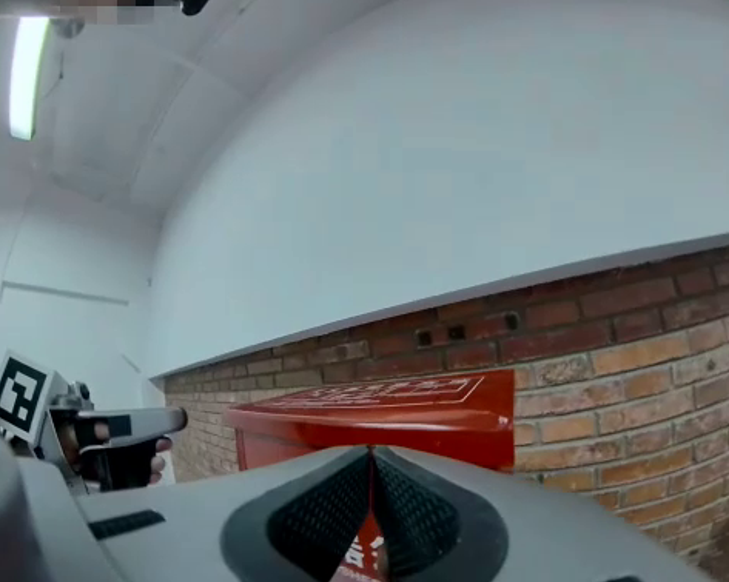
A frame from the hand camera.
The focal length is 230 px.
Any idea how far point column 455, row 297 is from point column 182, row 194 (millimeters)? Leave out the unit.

2359

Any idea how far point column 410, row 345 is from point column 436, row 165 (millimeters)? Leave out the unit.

409

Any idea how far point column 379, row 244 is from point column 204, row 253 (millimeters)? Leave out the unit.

1025

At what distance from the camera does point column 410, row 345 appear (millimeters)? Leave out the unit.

538

